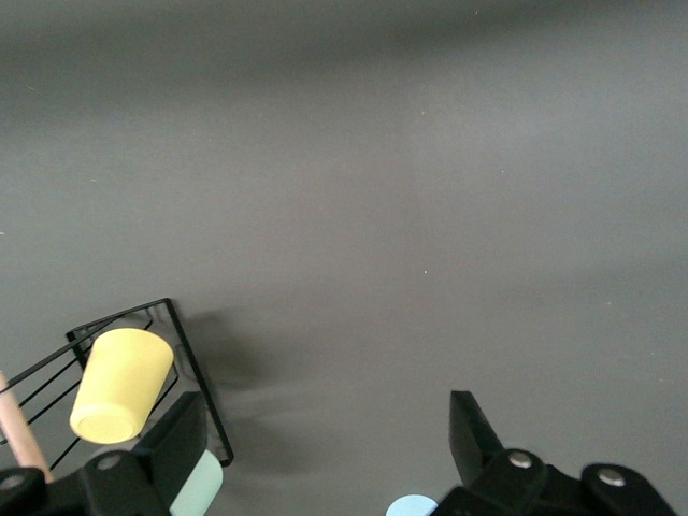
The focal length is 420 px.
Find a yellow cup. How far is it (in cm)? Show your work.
Location: (130, 359)
Endpoints: (84, 372), (154, 400)
Size in the image = √((154 − 84)² + (400 − 372)²) = 75 px
Real size ≈ 6.7 cm
Distance = focal length × real size / size in the image = 420 × 6.7 / 75 = 37.5 cm
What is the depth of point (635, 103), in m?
0.44
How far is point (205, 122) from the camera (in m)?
0.45
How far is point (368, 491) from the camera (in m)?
0.54
